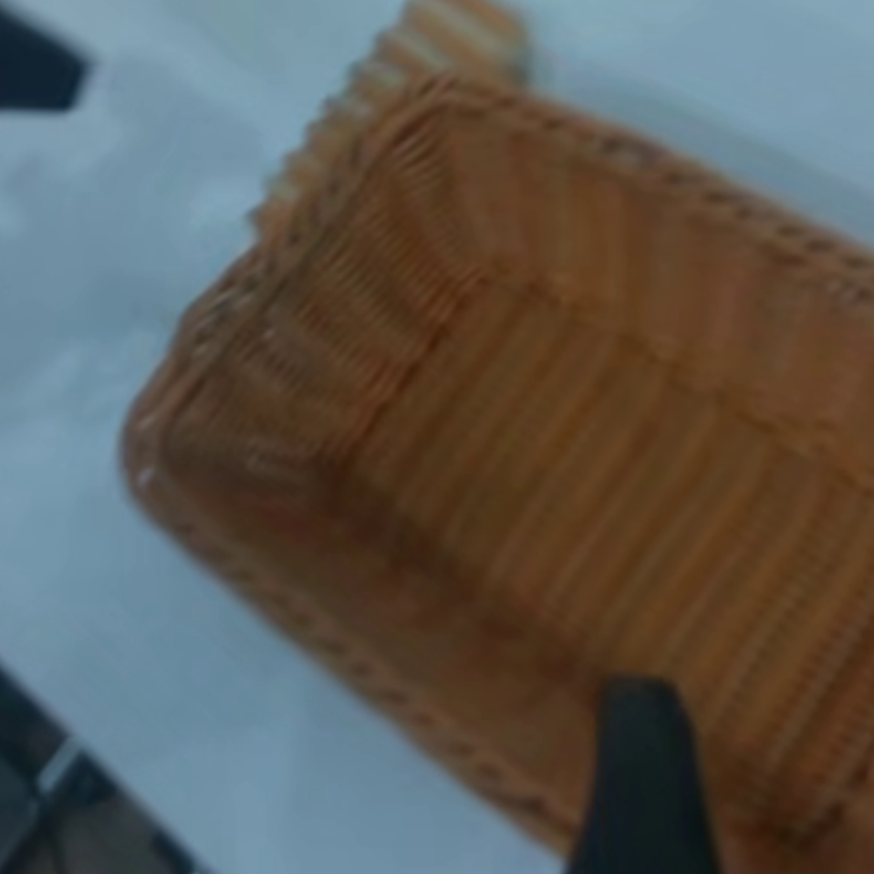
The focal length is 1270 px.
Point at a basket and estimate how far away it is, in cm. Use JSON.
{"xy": [629, 477], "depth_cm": 47.2}
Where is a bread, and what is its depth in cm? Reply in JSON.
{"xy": [419, 49], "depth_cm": 52.3}
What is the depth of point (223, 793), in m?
0.484
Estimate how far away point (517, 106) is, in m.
0.437
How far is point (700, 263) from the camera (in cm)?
43.4
